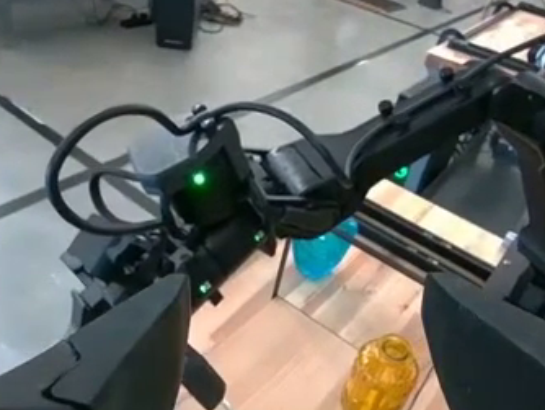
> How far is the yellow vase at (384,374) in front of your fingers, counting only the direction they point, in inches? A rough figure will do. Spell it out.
twelve inches
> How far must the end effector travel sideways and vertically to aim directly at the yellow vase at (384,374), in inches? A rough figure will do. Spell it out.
four inches to the right, then ten inches down
